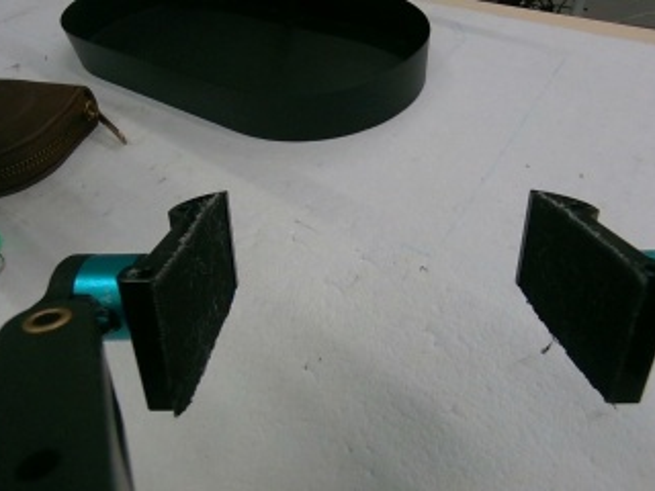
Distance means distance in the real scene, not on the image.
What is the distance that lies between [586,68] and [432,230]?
18.3 centimetres

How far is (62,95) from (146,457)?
22.0 centimetres

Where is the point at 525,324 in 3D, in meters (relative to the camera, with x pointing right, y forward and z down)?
(0.074, 0.164, 0.029)

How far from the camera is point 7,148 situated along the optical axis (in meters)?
0.233

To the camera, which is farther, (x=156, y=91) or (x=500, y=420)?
(x=156, y=91)

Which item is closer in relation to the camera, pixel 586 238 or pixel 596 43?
pixel 586 238

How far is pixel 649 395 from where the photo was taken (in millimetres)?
142

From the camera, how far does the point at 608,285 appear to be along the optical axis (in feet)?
0.256

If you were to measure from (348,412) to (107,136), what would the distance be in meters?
0.229

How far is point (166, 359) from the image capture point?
77 mm

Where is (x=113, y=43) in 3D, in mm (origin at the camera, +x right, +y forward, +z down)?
(-176, 370, -166)

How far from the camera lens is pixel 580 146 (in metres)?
0.230

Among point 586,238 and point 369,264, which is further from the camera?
point 369,264

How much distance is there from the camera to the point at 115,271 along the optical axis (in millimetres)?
83

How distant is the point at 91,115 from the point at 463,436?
0.265 m

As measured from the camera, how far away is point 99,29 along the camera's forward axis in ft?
1.258

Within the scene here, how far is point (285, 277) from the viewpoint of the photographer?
19.0 cm
